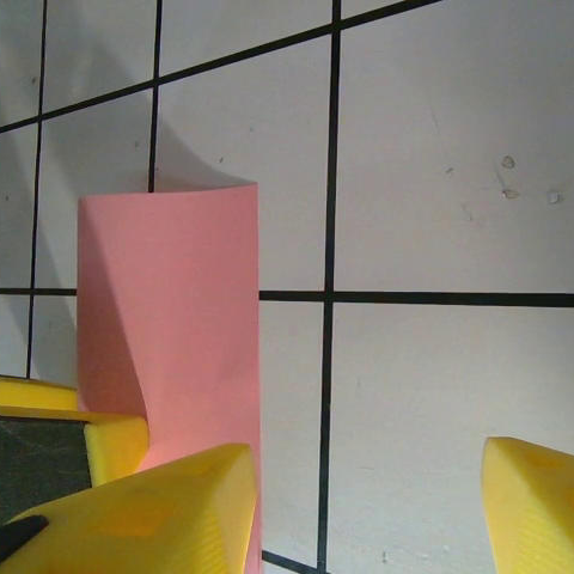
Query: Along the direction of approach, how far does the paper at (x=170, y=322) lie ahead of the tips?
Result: ~0.114m
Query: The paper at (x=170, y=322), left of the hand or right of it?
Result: left
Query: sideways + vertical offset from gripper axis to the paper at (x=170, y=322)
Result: 0.085m to the left, 0.034m down
